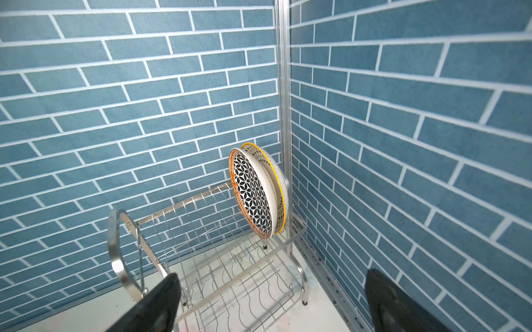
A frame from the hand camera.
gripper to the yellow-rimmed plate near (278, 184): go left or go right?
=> The answer is right.
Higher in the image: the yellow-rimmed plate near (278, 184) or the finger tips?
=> In the image, the yellow-rimmed plate near (278, 184) appears higher than the finger tips.
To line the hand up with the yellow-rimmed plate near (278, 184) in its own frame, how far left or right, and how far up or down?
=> Move the gripper 1.7 cm right and 8.9 cm down.
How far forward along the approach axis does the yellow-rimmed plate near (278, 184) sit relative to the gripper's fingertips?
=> Close to 24.2 cm.
